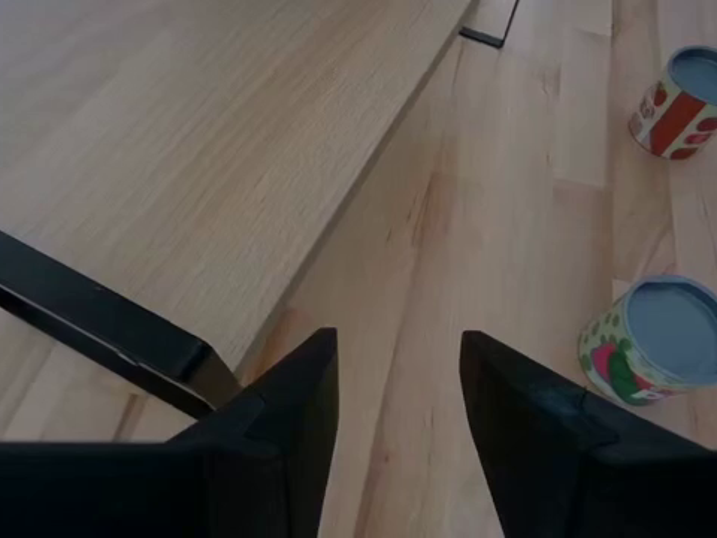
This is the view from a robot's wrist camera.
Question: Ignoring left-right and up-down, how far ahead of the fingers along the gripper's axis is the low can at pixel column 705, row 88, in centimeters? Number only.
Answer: 28.3

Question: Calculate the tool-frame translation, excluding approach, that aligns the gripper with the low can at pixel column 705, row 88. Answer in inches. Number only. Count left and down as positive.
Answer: -9.5, -2.5

